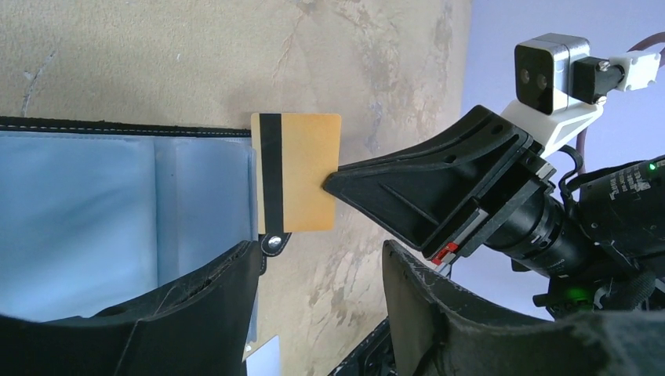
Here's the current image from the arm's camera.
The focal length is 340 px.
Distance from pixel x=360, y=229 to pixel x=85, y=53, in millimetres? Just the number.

282

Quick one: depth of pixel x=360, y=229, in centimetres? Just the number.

36.9

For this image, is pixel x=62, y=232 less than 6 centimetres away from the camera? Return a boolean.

false

